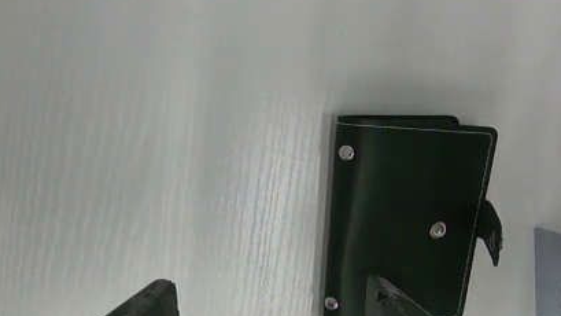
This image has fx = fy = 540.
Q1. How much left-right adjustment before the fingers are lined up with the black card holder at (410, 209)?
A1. About 6.7 centimetres to the right.

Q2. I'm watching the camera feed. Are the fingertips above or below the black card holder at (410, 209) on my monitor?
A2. In the image, the fingertips are below the black card holder at (410, 209).

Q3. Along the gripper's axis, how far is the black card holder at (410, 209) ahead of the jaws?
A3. About 8.8 centimetres.

